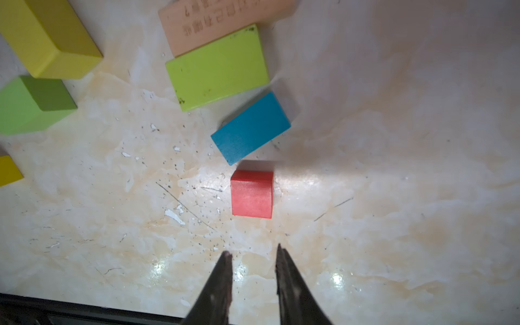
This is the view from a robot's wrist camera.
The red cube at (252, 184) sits 12.8 centimetres from the camera.
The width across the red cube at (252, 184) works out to 3.0 centimetres.
